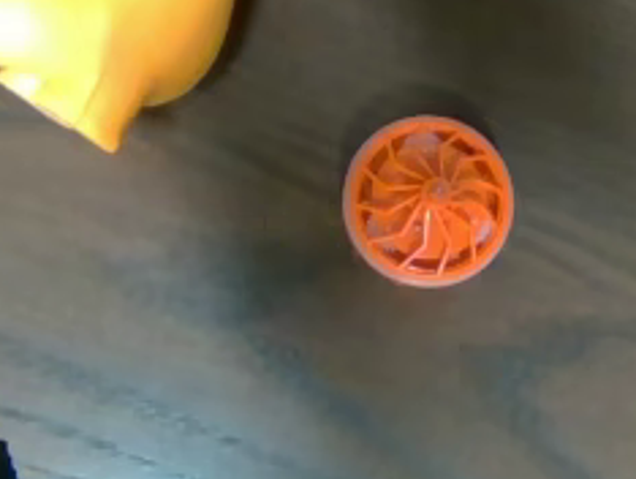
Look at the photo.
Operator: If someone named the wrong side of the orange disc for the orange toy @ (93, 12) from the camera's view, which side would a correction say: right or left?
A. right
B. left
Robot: B
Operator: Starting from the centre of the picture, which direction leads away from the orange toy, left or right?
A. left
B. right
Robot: B
